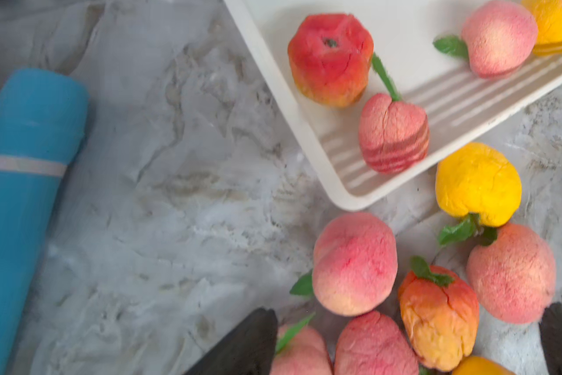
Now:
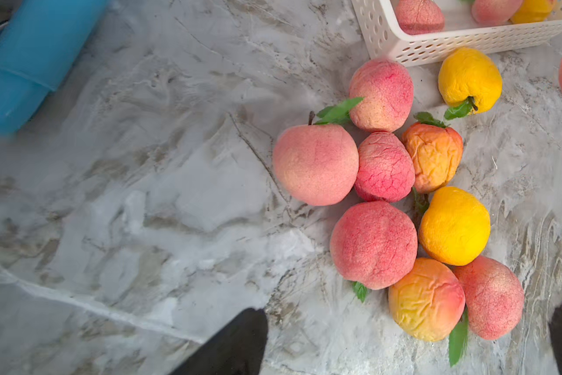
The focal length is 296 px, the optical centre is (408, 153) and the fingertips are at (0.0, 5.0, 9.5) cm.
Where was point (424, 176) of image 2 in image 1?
[430, 362]
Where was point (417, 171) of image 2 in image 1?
[418, 359]
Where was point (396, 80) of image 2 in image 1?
[359, 262]
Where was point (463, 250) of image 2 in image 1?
out of view
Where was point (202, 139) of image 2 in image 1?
out of view
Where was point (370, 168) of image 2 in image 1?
out of view
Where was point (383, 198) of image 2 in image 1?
out of view
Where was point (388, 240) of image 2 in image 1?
out of view
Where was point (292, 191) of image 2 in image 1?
out of view
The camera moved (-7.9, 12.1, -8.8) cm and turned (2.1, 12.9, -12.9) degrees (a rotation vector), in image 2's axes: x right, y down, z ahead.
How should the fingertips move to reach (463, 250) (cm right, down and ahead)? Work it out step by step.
In image 1: out of view, so can't triangulate
Depth by eye ≈ 27.1 cm
Right of the camera ≈ 5.0 cm
Down from the camera ≈ 8.3 cm
Offset = (right, down, depth) - fingertips = (5.0, 8.3, 27.1) - (0.0, 5.0, 9.5) = (5.0, 3.3, 17.6) cm
Is that point where the fingertips would close? no
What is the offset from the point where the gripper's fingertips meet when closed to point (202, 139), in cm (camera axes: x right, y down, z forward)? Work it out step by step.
In image 1: out of view, so can't triangulate
Depth by eye ≈ 24.9 cm
Right of the camera = (x - centre x) × depth / focal length = (202 - 408) × 24.9 / 296 = -17.3 cm
Down from the camera = (y - centre y) × depth / focal length = (139 - 153) × 24.9 / 296 = -1.2 cm
Offset = (right, down, depth) - fingertips = (-17.3, -1.2, 24.9) - (0.0, 5.0, 9.5) = (-17.3, -6.2, 15.4) cm
Is that point where the fingertips would close? no
